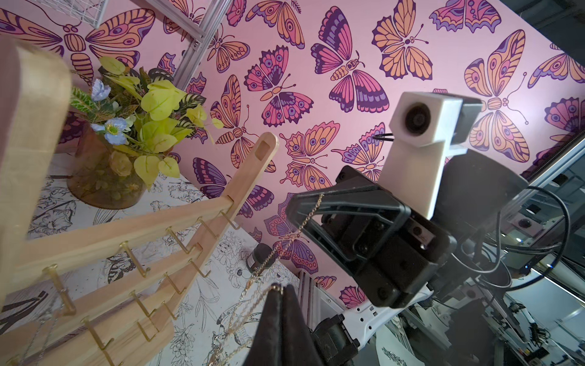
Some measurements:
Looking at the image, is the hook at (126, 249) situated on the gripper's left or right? left
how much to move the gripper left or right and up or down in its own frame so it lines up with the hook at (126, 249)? 11.8 centimeters to the left, 2.6 centimeters down
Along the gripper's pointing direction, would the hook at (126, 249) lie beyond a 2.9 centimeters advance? yep
